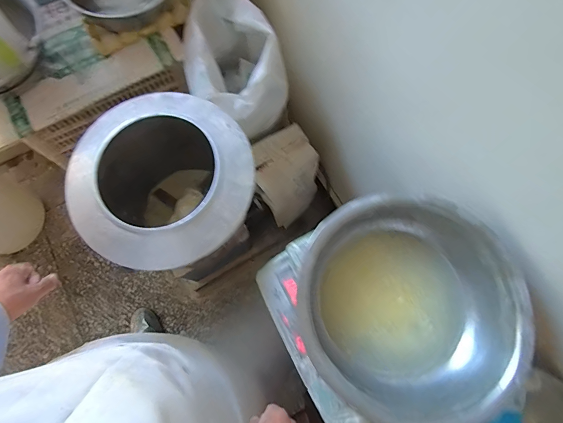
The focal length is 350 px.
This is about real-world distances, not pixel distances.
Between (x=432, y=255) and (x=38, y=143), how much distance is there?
969 millimetres

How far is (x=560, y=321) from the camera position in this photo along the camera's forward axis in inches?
30.48

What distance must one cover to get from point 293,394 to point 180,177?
2.560 feet

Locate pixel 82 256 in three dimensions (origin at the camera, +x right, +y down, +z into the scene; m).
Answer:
(-0.750, 0.166, 1.293)

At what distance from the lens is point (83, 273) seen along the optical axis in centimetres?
127.0

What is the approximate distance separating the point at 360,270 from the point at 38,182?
48.56 inches

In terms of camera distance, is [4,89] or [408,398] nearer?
[408,398]

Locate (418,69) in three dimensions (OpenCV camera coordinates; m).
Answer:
(0.410, -0.427, 1.050)

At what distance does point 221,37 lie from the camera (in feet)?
2.992

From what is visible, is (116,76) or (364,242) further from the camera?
(116,76)

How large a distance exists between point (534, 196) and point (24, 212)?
5.186 ft

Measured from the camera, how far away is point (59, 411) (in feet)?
0.789

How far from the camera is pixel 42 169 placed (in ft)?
4.507

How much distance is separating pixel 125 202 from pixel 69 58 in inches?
15.65

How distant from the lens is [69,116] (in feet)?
2.762

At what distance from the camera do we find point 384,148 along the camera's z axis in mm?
1177

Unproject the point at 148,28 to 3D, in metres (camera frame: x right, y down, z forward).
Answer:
(-0.346, -0.474, 0.858)

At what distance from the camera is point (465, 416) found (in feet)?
1.694

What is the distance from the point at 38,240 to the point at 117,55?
2.689ft

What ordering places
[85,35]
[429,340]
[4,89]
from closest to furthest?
1. [429,340]
2. [4,89]
3. [85,35]

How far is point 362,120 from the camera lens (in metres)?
1.218

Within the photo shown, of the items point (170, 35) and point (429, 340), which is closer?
point (429, 340)

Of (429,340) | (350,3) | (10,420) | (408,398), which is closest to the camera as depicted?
(10,420)
